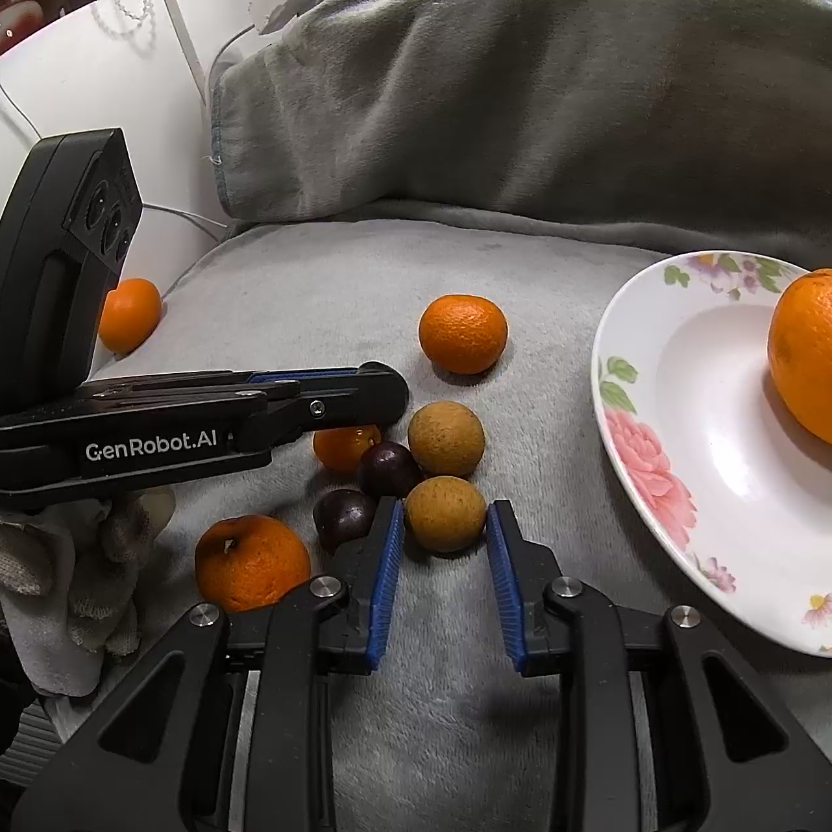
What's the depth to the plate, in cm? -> 12.4 centimeters
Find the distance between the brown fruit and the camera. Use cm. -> 11.6 centimeters
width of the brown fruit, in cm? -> 2.5 centimeters
